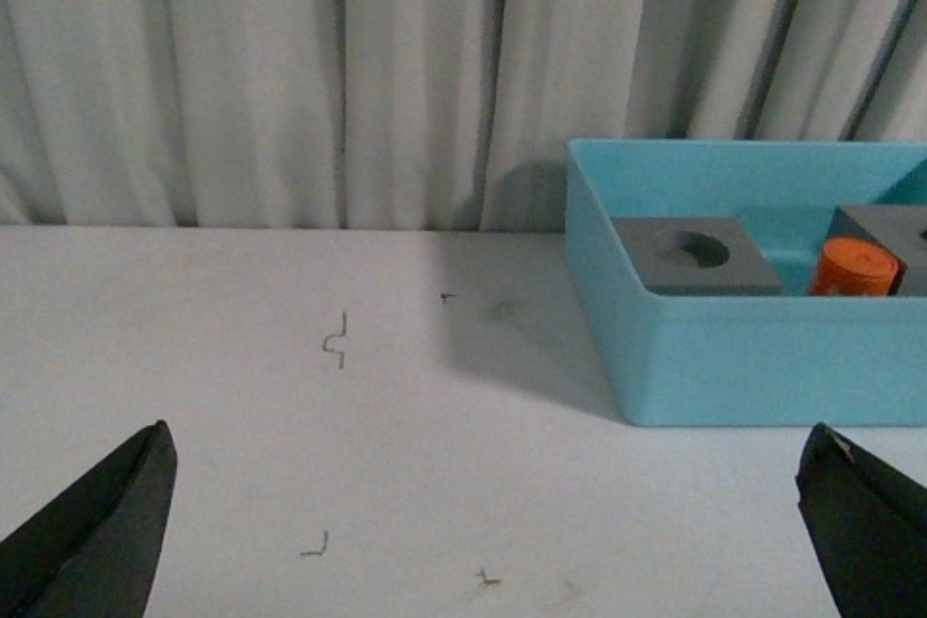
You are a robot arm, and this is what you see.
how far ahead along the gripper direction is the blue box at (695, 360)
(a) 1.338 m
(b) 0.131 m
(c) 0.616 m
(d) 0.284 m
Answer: (d)
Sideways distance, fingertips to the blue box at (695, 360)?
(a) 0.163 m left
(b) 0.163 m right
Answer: (b)
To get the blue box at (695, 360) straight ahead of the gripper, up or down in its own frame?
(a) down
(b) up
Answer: (a)
